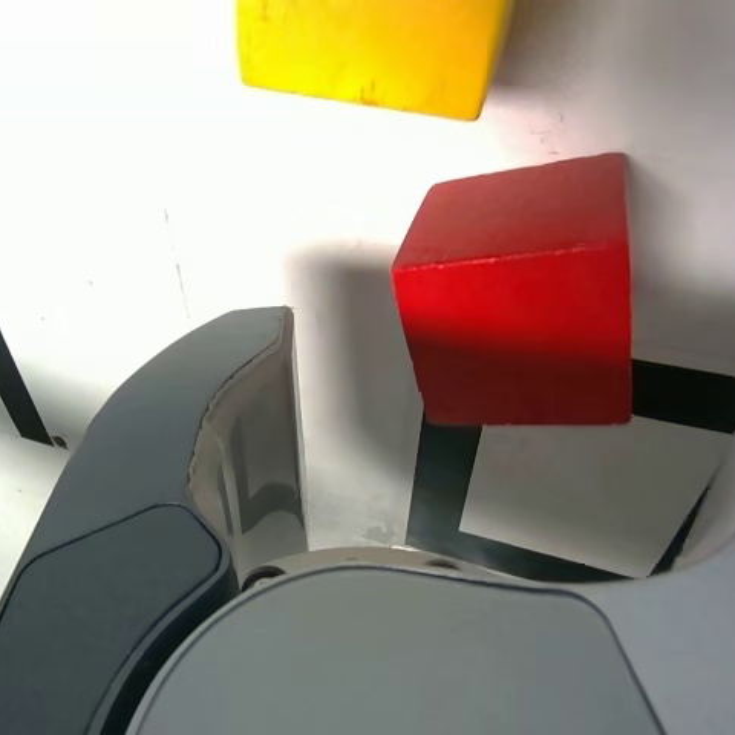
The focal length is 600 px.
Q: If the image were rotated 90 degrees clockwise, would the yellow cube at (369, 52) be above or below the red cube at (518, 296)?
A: Above.
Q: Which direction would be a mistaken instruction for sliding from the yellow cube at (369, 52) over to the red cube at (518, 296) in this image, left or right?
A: Left.
